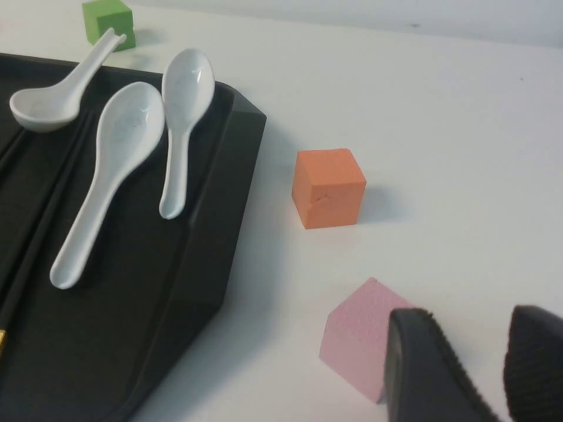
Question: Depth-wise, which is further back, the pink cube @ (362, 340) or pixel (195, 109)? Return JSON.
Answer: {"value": "pixel (195, 109)"}

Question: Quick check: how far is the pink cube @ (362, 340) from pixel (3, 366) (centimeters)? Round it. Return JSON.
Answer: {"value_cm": 17}

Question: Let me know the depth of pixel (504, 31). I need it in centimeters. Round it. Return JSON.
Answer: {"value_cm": 60}

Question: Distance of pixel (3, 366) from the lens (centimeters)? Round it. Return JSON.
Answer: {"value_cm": 25}

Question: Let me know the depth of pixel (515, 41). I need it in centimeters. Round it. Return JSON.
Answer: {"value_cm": 61}

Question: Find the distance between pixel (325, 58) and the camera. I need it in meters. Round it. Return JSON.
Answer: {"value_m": 0.52}

